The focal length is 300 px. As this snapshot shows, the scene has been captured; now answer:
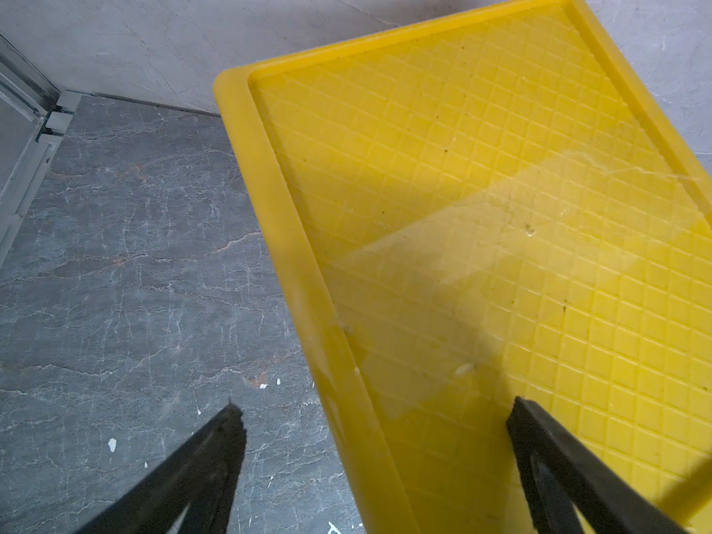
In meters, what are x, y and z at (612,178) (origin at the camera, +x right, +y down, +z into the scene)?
(0.108, -0.035, 0.117)

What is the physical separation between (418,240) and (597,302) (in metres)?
0.070

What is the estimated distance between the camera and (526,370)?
98mm

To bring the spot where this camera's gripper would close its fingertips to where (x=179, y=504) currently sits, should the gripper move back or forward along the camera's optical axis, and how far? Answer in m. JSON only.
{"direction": "back", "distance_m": 0.026}

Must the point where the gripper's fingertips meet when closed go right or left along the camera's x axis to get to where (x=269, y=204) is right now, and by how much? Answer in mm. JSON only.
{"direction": "left", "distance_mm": 37}

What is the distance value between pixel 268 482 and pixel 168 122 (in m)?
0.373

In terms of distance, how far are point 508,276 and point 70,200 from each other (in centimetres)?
42.4

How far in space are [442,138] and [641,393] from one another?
0.112 metres

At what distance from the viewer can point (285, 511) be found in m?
0.276

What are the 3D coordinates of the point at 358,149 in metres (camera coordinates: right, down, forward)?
(0.001, -0.043, 0.115)

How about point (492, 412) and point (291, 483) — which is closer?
point (492, 412)

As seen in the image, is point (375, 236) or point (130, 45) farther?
point (130, 45)

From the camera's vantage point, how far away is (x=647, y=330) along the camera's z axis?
10.2 cm

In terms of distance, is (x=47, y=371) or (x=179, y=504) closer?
(x=179, y=504)

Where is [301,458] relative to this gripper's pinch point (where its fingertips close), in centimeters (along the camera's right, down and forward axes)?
(-5.7, 11.7, 18.9)

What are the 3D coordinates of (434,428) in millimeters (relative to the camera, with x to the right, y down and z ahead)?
(25, 47, 93)

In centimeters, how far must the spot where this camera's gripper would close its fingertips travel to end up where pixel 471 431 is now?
2.9

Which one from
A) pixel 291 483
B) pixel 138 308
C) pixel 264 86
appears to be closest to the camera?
pixel 264 86

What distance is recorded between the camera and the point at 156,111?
1.185 feet

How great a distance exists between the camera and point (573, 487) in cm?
6.6

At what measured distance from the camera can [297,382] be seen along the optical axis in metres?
0.301

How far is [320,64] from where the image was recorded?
123 millimetres

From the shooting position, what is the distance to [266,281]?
12.69 inches

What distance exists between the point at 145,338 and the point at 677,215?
1.292 ft

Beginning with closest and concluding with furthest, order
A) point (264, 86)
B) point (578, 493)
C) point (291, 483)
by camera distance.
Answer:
point (578, 493), point (264, 86), point (291, 483)

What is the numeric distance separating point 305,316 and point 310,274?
13mm

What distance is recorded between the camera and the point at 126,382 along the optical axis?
295mm
